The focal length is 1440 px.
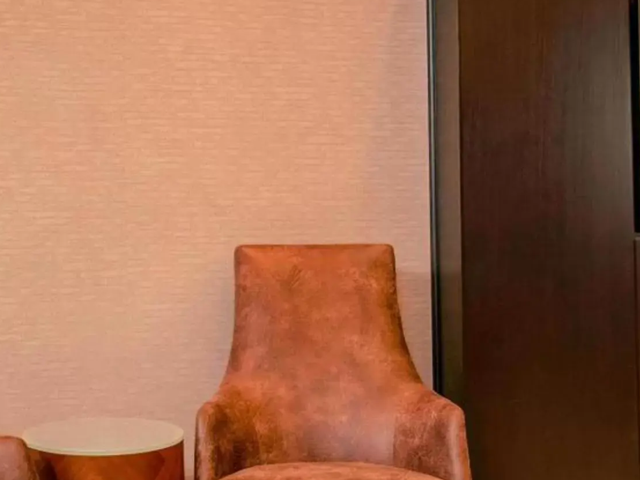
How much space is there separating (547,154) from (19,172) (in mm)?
1626

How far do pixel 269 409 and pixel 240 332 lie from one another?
11.1 inches

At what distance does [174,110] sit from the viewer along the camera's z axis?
4.60 metres

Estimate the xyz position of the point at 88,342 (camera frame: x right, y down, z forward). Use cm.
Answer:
(-71, 32, 453)

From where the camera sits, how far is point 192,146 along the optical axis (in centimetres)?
462

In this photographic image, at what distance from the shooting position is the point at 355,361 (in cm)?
423

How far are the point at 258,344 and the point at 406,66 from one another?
1165mm

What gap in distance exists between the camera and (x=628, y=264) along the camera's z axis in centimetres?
454

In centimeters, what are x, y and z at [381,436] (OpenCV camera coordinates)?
(18, 56, 411)

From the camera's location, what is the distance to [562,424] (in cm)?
452

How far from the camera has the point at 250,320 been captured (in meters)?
4.29

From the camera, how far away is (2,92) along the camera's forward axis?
4394 mm

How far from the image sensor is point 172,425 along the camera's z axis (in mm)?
4167

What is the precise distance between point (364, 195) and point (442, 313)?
471mm

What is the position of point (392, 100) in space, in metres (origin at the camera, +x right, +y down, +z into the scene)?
(0.24, -0.47, 4.83)

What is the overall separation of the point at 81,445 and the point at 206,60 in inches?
57.5

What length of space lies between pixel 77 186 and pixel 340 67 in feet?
3.11

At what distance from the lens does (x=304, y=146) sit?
4.74 m
